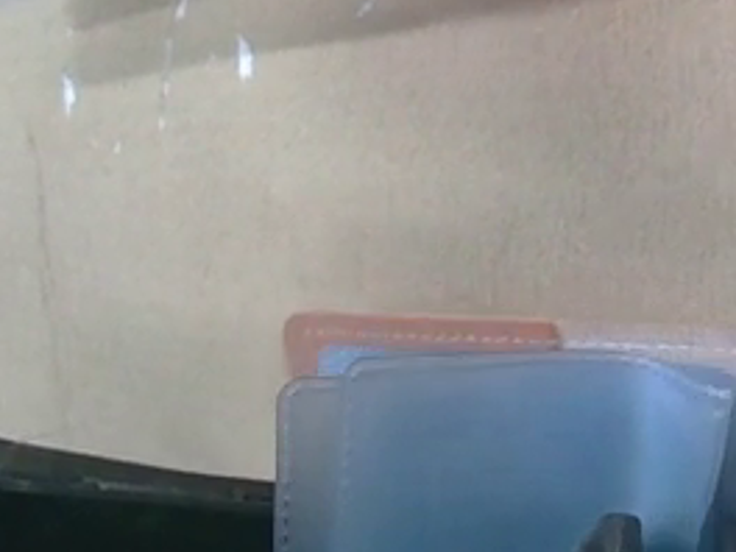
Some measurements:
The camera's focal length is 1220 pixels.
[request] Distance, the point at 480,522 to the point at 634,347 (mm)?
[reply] 33 mm.
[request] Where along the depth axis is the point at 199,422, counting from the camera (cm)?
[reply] 26.0 cm.
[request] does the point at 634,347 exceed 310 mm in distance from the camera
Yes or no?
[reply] No.
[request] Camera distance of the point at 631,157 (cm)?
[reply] 15.6 cm.
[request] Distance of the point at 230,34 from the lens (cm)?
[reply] 23.2 cm.
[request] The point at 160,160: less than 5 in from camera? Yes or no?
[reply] No.
